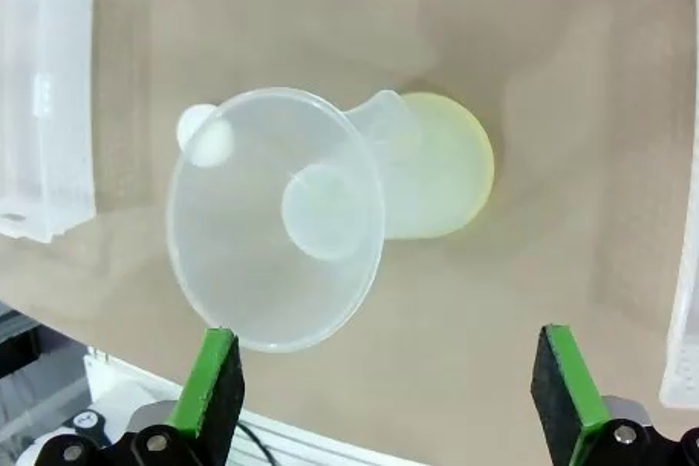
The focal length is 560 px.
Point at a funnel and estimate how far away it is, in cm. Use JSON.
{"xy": [292, 188], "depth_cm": 25.9}
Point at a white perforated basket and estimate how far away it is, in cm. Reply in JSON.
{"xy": [23, 9], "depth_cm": 55.8}
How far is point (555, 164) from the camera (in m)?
0.371
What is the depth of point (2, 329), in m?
1.593
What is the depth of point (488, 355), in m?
0.414
